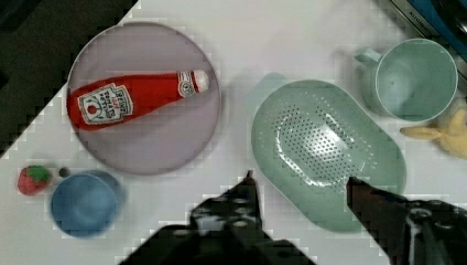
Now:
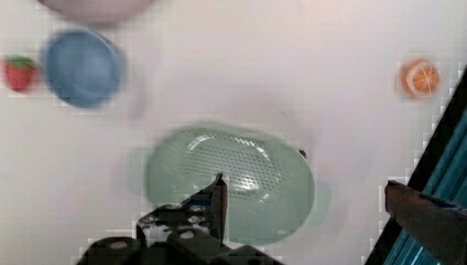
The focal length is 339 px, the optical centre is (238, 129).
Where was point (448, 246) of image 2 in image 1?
on the gripper
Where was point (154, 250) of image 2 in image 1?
on the gripper
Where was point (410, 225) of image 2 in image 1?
on the gripper
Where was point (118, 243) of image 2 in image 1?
on the gripper
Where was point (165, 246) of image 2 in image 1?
on the gripper
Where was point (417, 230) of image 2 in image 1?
on the gripper
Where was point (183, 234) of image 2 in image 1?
on the gripper
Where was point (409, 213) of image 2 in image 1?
on the gripper
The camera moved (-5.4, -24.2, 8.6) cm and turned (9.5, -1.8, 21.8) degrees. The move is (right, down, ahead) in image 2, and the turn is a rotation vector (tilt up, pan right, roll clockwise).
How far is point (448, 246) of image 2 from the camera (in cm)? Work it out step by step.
Match in image 1: it moves with the camera, so can't triangulate
Depth by eye ~ 12.1 cm
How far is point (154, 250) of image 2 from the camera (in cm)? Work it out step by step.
Match in image 1: it moves with the camera, so can't triangulate
Depth by eye ~ 10.4 cm
